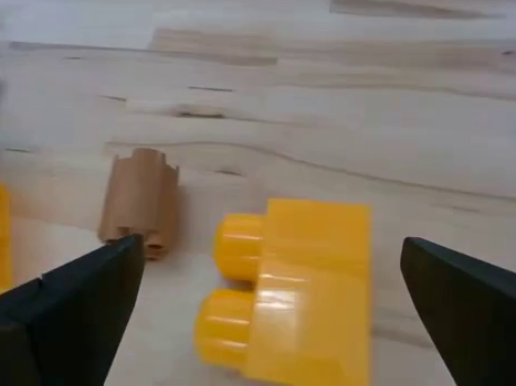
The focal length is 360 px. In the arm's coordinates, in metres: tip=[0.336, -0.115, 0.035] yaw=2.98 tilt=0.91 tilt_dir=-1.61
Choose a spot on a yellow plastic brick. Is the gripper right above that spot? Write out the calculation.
Yellow plastic brick: at (296, 281)
Spot straight below the gripper: (278, 269)
Error right in the image ≈ 0.006 m
Error up in the image ≈ -0.004 m
Image right, in the arm's axes = (cos(yaw), sin(yaw)) = (cos(2.98), sin(2.98)) = (-0.987, 0.161)
Image up, in the arm's axes = (-sin(yaw), cos(yaw)) = (-0.161, -0.987)
Move = error right × image right + error up × image up = 0.006 × (-0.987, 0.161) + (-0.004) × (-0.161, -0.987) = (-0.005, 0.005) m
New position = tip + move = (0.336, -0.115) + (-0.005, 0.005) = (0.331, -0.110) m
Length of the move = √((-0.005)² + 0.005²) = 0.007 m
Lined up (within 0.02 m)? 0.007 < 0.02, so yes
